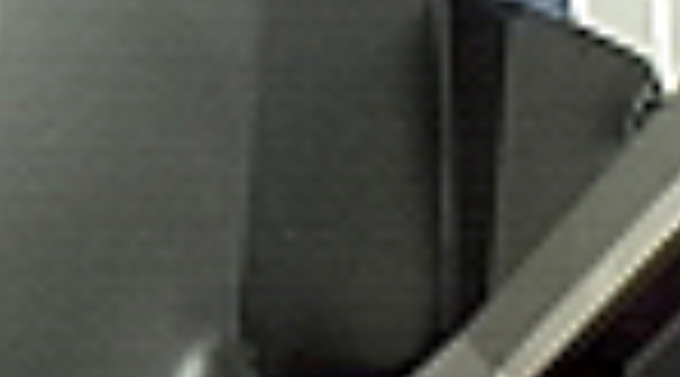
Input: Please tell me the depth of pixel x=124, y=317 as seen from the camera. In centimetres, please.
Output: Estimated at 32 cm.
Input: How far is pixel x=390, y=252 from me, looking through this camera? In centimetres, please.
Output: It's 49 cm away.
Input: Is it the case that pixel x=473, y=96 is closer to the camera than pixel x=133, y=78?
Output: no
